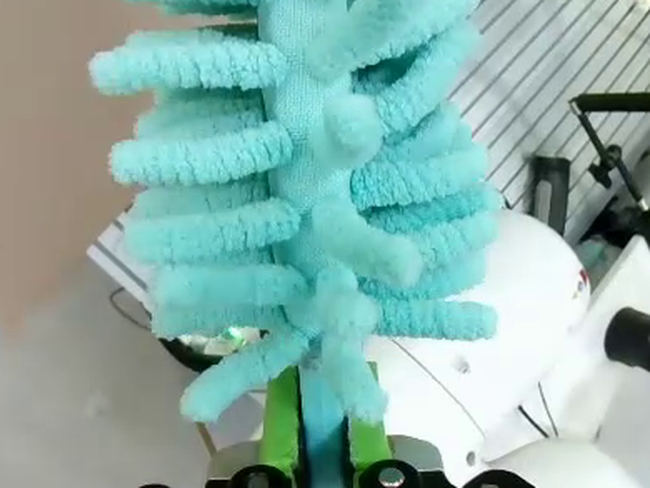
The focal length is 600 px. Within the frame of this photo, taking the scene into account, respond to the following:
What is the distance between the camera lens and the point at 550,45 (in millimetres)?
789

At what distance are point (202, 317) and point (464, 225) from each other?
0.181 feet

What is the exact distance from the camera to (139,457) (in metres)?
1.43

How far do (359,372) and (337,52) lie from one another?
5.9cm

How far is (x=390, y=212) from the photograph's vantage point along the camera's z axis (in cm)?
11.9

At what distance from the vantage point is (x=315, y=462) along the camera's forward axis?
0.13 metres

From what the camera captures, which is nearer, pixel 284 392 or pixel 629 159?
pixel 284 392

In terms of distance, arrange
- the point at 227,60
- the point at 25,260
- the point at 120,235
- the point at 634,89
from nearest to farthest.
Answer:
the point at 227,60 → the point at 25,260 → the point at 120,235 → the point at 634,89

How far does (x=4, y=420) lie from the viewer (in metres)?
1.29

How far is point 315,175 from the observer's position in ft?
0.35

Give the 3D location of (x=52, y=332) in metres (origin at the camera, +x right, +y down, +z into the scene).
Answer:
(-0.631, 0.202, 1.296)

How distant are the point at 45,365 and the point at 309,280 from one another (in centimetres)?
138.5

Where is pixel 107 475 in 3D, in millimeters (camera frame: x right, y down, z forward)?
(-560, 593, 1410)

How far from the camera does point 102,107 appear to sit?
454mm

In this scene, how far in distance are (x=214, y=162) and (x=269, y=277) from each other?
0.079 feet

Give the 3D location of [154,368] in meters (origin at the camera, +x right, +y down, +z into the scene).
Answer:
(-0.409, 0.298, 1.390)

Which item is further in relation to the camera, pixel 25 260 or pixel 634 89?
pixel 634 89

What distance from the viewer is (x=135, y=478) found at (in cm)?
143.9

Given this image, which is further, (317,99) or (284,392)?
(284,392)

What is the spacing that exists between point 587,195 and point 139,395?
3.609ft

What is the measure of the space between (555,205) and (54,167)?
0.64 metres

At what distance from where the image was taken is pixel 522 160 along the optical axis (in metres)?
0.80

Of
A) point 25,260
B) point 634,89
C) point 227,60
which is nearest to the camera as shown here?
point 227,60
